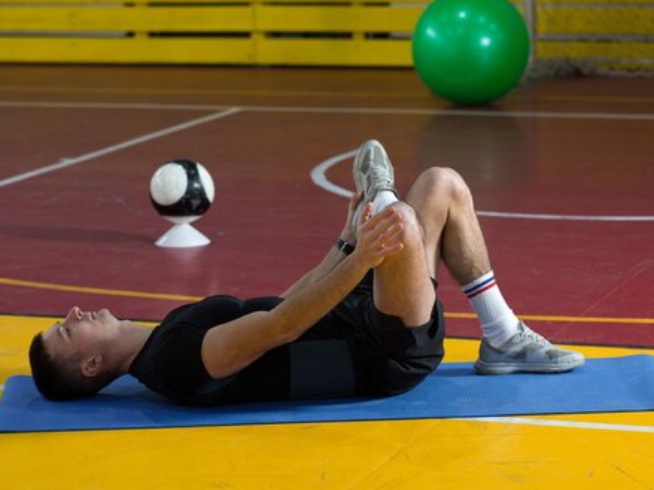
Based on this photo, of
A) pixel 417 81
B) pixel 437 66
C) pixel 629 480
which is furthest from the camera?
pixel 417 81

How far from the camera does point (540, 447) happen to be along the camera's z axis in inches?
197

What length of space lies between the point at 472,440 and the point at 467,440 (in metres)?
0.02

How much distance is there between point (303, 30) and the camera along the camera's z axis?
17162mm

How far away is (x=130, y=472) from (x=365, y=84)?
1110cm

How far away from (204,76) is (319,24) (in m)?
1.46

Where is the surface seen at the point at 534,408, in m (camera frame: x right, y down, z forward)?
(0.72, 0.57, 5.38)

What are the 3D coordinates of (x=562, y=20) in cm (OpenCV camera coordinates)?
(244, -233, 1600)

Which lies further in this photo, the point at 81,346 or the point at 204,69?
the point at 204,69

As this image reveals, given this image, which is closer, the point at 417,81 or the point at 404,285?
the point at 404,285

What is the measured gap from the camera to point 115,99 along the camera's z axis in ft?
48.8

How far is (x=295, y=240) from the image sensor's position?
8445 mm

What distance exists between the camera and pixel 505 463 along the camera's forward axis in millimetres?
4883

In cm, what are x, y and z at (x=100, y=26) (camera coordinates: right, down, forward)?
(-267, -258, 1800)

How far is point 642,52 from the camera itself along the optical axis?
15868 mm

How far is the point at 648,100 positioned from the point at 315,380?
9.26 m

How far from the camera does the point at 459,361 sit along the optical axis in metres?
6.10

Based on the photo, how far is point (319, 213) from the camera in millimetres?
9198

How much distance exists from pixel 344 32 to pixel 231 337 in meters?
12.2

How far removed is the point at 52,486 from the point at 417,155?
266 inches

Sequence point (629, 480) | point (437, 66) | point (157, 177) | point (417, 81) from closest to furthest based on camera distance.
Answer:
point (629, 480) < point (157, 177) < point (437, 66) < point (417, 81)

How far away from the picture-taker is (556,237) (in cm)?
839
